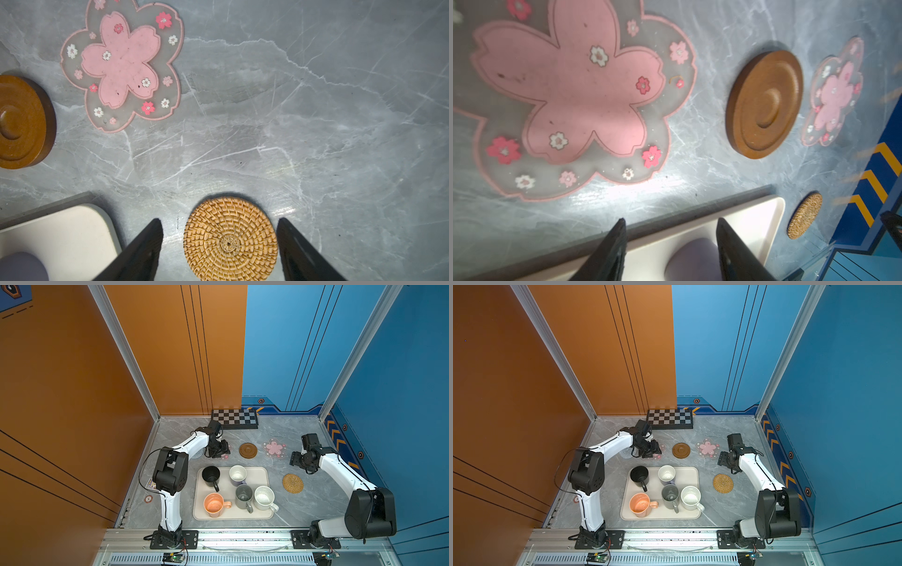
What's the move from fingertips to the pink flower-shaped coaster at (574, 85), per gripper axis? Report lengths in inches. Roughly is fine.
left 2, then up 3, then forward 2
